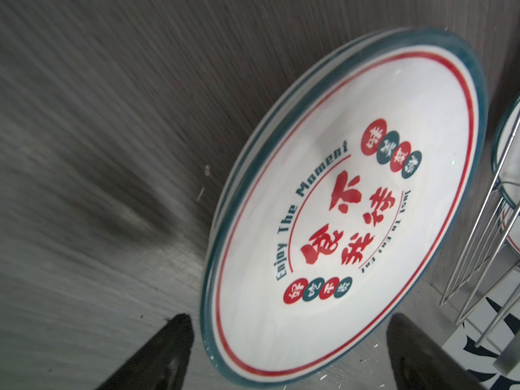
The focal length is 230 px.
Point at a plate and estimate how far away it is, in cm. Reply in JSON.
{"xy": [344, 199], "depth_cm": 13.0}
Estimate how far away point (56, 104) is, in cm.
7.1
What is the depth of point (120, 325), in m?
0.115
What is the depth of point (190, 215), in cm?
10.9
